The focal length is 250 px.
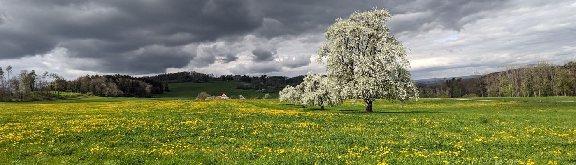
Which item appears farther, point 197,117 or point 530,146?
point 197,117

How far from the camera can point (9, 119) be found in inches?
1111

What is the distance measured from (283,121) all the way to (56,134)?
16461mm

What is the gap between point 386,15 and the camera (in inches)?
1334

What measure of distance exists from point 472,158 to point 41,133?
81.1 ft

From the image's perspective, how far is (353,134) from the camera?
49.9 feet

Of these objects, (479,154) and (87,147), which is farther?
(87,147)

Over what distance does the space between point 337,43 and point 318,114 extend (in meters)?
10.1

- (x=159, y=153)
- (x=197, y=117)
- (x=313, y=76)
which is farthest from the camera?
(x=313, y=76)

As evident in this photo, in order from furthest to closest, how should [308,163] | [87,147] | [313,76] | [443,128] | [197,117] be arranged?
[313,76] > [197,117] > [443,128] > [87,147] > [308,163]

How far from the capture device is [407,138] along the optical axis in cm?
1336

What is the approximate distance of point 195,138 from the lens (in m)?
14.9

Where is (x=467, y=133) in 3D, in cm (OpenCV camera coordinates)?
(1058, 302, 1459)

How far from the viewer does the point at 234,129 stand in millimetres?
18094

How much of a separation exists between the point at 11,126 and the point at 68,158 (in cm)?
1974

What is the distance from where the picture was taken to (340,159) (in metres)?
8.80

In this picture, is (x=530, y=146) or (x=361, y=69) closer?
(x=530, y=146)

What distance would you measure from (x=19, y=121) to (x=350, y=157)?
120 feet

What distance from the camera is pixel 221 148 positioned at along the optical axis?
38.9 feet

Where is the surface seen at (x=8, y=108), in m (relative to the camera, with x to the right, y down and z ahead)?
(-62.90, 5.79, 55.69)

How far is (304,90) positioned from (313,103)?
7374mm

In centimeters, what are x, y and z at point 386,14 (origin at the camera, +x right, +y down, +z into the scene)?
(1350, -929, 3372)

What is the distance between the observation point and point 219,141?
13773 millimetres
